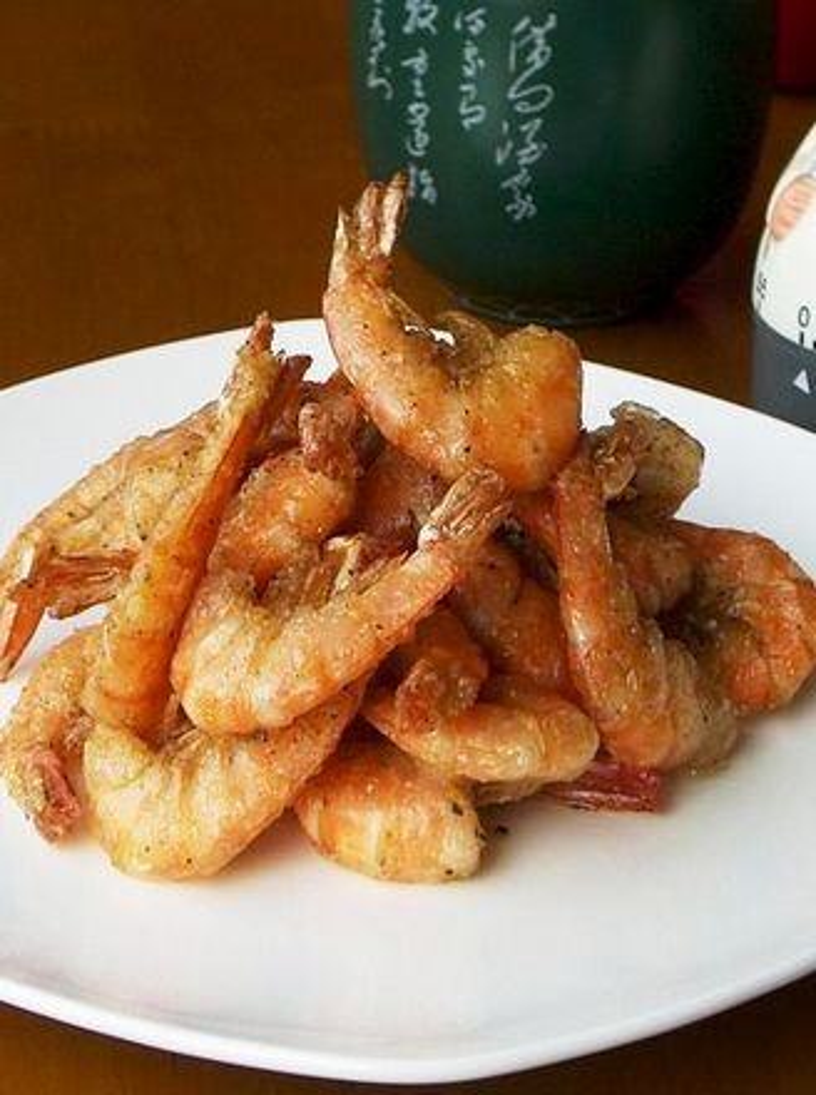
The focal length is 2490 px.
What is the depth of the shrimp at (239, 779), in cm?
49.0
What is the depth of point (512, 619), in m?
0.507
